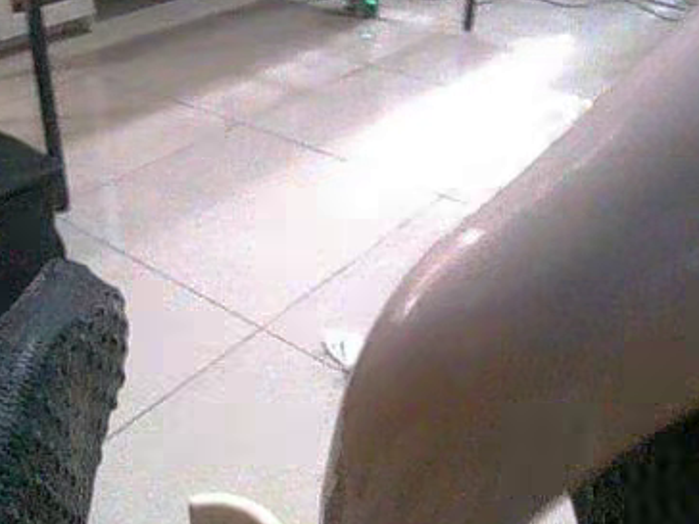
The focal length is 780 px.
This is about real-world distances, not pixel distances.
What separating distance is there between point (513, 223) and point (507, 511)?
27 mm

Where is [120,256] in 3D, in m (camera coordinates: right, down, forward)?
(-0.370, -0.009, 1.232)

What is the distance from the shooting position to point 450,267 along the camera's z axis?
6.8 centimetres

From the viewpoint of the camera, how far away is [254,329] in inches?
43.48

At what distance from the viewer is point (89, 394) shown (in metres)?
0.08

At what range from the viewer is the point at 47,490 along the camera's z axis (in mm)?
66

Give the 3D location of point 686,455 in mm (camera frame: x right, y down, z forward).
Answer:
(30, 17, 74)

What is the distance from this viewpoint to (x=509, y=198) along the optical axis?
0.07 m

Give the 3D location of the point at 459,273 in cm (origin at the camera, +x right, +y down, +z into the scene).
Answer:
(0.9, 0.1, 6.6)

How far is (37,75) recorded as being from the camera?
1.20 metres

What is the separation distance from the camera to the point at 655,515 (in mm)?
78

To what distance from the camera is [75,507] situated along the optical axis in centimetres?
7.3

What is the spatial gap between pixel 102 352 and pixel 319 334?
1022mm

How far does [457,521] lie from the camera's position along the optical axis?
0.07 meters

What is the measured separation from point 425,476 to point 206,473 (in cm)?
86.4
